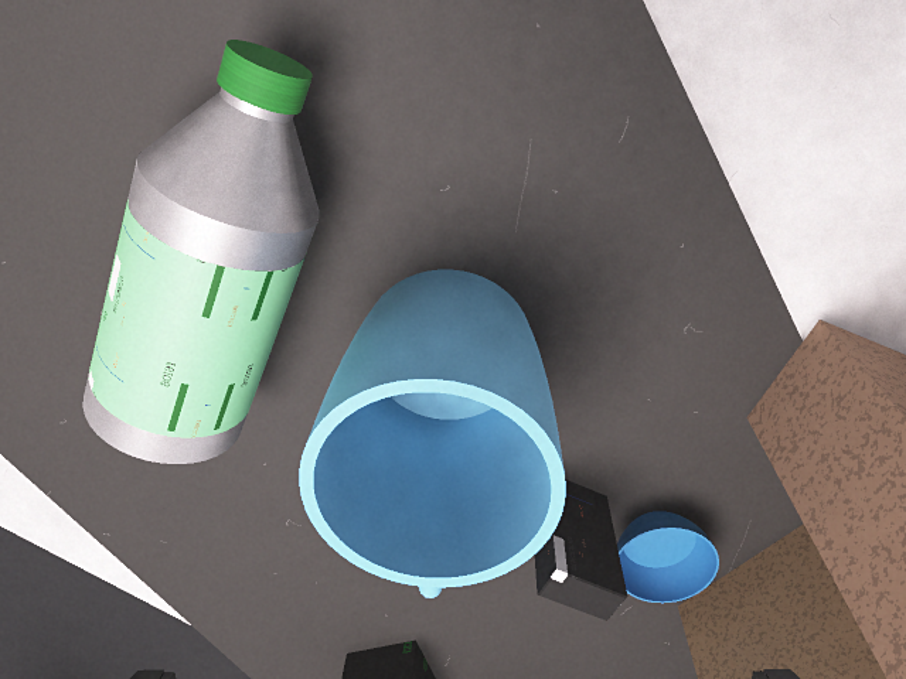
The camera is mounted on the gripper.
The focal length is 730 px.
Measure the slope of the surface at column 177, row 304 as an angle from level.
Approx. 1°
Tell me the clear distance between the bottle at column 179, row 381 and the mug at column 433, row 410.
Approx. 2.9 cm
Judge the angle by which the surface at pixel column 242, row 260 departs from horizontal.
Approx. 30°
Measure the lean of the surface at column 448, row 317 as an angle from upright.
Approx. 3°
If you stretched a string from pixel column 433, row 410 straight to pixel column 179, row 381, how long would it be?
Approx. 12.1 cm
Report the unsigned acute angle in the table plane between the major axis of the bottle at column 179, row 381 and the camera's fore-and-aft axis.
Approx. 19°
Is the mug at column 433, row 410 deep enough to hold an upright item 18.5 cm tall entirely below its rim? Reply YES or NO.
NO
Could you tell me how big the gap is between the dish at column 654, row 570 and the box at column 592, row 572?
Approx. 1.1 cm
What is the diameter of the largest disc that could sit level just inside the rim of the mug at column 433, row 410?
Approx. 8.2 cm
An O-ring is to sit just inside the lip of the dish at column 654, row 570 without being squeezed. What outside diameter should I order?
Approx. 5.0 cm
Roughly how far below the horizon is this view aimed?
Approx. 61°
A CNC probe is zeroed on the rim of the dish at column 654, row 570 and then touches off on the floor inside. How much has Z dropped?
Approx. 1.8 cm
